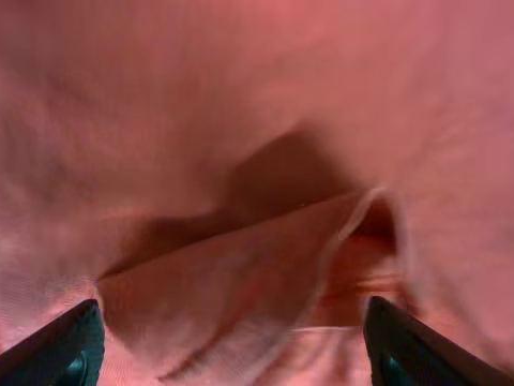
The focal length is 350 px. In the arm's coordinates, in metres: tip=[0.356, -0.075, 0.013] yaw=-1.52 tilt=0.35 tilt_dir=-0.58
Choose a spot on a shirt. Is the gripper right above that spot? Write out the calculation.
Shirt: at (246, 269)
Where the gripper would land: (220, 283)
Offset right in the image ≈ 0.009 m
Offset up in the image ≈ 0.005 m
Image right, in the arm's axes = (cos(yaw), sin(yaw)) = (cos(-1.52), sin(-1.52)) = (0.051, -0.999)
Image up, in the arm's axes = (-sin(yaw), cos(yaw)) = (0.999, 0.051)
Move = offset right × image right + offset up × image up = 0.009 × (0.051, -0.999) + 0.005 × (0.999, 0.051) = (0.005, -0.009) m
Target = tip + move = (0.356, -0.075) + (0.005, -0.009) = (0.361, -0.084) m
Distance to move = √(0.005² + (-0.009)²) = 0.010 m
Lined up (within 0.02 m)? 0.010 < 0.02, so yes
